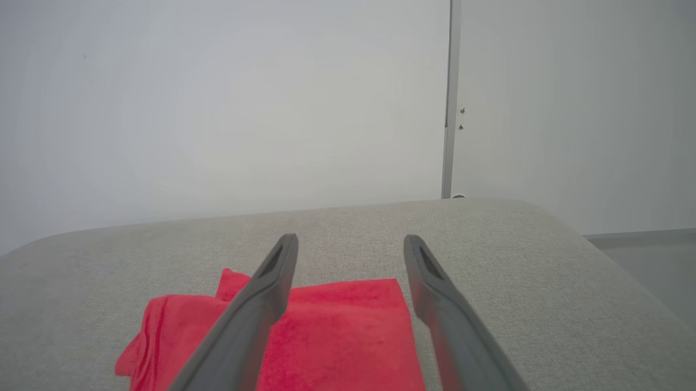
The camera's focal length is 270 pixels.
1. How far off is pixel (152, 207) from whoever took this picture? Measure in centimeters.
67.6cm.
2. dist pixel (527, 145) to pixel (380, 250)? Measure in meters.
0.554m.
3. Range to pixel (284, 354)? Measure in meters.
0.207m.
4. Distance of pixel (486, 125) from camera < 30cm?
No.
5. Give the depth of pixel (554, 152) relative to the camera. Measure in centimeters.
66.2cm.
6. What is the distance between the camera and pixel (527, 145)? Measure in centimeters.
65.6cm.
